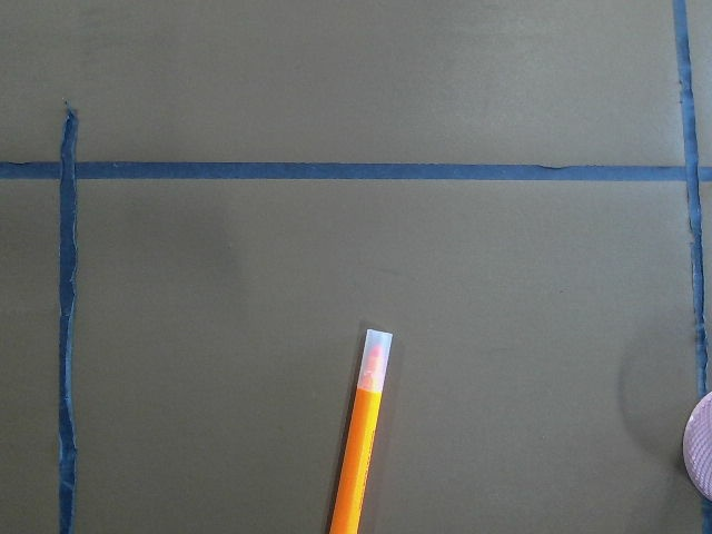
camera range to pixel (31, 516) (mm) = 290
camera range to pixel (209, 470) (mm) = 303
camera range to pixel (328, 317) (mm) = 316
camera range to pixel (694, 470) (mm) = 332
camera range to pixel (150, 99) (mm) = 310
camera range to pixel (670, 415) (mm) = 340
